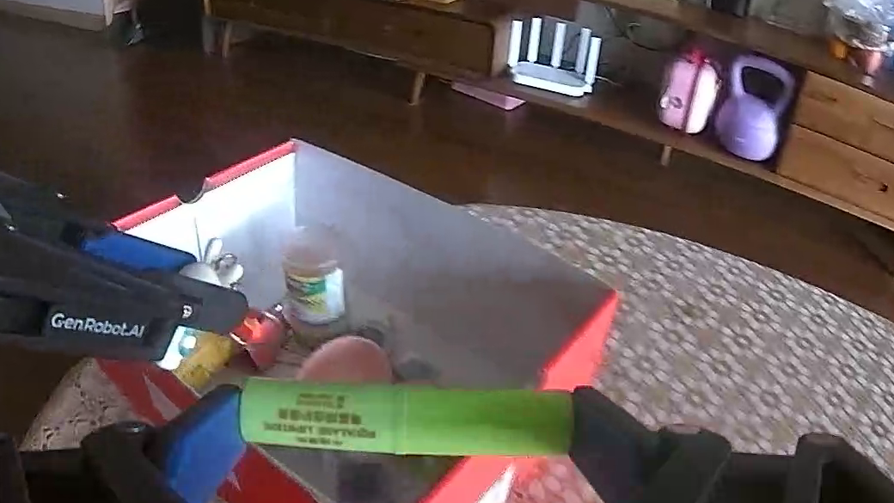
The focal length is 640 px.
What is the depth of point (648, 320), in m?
0.509
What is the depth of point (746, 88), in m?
1.494
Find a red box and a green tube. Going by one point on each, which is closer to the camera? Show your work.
Red box: at (248, 205), depth ≈ 48.7 cm
Green tube: at (291, 414), depth ≈ 12.2 cm
Compare the depths: 12.2 < 48.7
Answer: green tube
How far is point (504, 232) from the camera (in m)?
0.407
